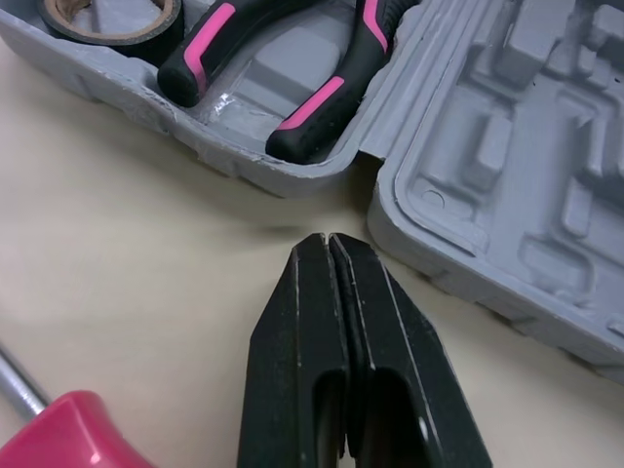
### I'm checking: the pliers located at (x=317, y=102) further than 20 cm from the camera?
No

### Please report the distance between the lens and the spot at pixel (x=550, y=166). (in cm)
12.6

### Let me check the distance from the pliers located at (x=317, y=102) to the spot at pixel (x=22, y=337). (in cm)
9.9

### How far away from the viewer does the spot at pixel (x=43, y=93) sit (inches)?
4.7

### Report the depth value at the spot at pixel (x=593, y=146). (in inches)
5.1

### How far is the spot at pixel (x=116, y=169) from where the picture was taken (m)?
0.113

